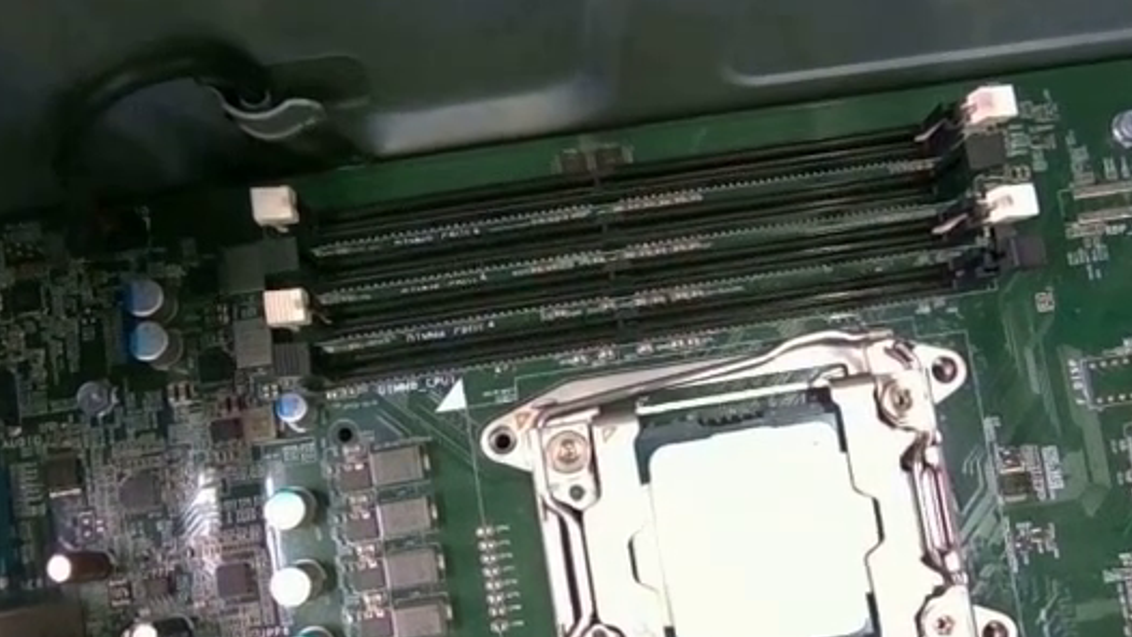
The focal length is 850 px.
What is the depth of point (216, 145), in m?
0.168
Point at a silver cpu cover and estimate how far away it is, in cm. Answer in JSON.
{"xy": [747, 508], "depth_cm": 16.9}
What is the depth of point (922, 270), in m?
0.179
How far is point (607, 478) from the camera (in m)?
0.171
